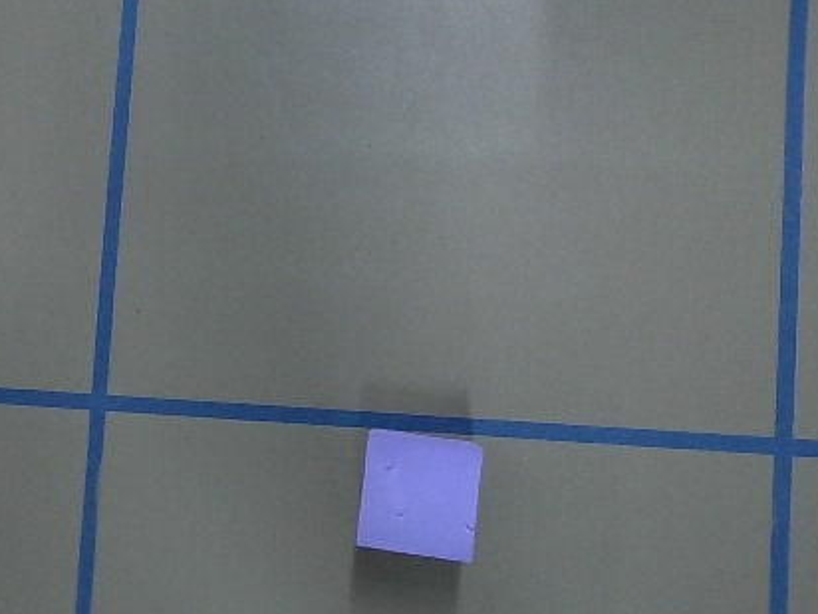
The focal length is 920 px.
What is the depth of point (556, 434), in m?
0.530
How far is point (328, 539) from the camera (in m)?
0.538
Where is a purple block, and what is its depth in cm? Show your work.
Location: (419, 493)
Opposite edges: (413, 553), (428, 437)
Span in the image = sqrt((428 - 413)^2 + (553 - 437)^2) = 117 px
Physical span ≈ 6.1 cm
Depth = focal length * physical span / span in the image = 920 * 6.1 / 117 = 48.0 cm
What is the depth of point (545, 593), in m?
0.525
